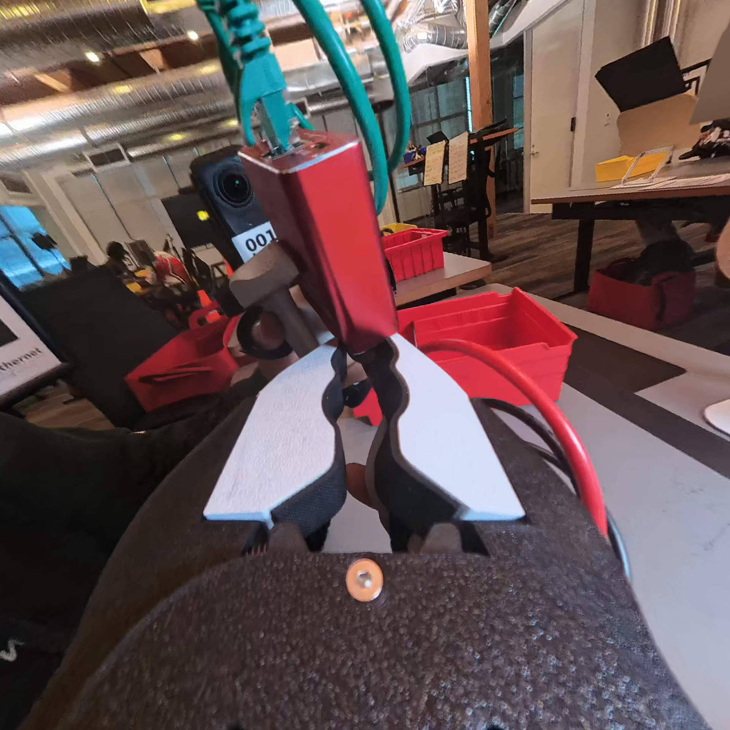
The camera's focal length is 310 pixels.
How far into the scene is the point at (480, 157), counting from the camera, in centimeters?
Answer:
About 295.1cm.
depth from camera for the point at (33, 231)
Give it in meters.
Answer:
Around 4.781m.
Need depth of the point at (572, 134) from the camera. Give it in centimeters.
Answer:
That's 416.0cm.
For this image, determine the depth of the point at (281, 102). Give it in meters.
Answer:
Maybe 0.080m.
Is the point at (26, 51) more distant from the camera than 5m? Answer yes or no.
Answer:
no
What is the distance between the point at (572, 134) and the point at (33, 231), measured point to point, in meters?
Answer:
Roughly 8.082m in a straight line.
